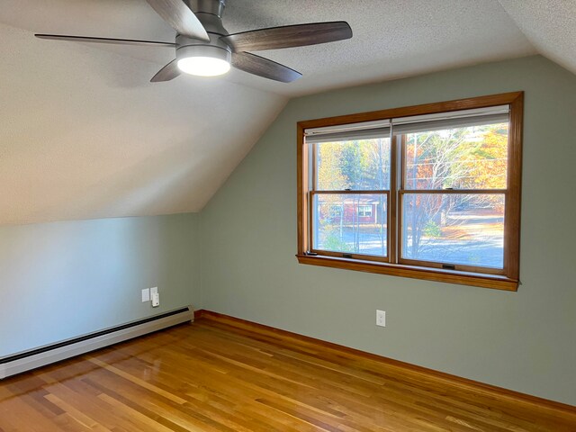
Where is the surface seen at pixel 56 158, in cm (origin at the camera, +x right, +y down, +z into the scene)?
(-152, -38, 272)

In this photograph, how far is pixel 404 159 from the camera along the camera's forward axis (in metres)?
3.09

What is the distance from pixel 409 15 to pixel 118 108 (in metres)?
1.81

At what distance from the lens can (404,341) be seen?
312 cm

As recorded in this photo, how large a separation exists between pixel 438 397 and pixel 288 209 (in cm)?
188

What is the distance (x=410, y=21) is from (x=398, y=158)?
50.0 inches

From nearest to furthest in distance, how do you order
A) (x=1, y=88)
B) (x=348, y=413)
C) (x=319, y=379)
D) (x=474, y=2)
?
1. (x=474, y=2)
2. (x=1, y=88)
3. (x=348, y=413)
4. (x=319, y=379)

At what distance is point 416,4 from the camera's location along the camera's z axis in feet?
5.80

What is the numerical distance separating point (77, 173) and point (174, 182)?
895 mm

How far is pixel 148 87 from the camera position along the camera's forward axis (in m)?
2.62

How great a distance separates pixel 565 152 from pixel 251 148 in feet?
8.14

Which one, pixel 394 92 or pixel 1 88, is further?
pixel 394 92

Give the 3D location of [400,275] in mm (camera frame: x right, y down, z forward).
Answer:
(840, 449, 3105)

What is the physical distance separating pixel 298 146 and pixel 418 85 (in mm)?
1100

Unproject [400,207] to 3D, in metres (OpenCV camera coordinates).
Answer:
(0.85, -0.06, 3.11)

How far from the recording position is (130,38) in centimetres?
212

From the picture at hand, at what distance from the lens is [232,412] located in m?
2.56

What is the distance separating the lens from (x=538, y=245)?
2.56 metres

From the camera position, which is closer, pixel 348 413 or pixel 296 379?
pixel 348 413

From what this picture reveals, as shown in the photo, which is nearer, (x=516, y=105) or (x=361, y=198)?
(x=516, y=105)

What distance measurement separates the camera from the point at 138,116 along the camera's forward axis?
9.13 feet

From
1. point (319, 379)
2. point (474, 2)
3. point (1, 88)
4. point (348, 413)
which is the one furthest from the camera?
point (319, 379)

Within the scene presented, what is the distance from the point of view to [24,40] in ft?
6.45
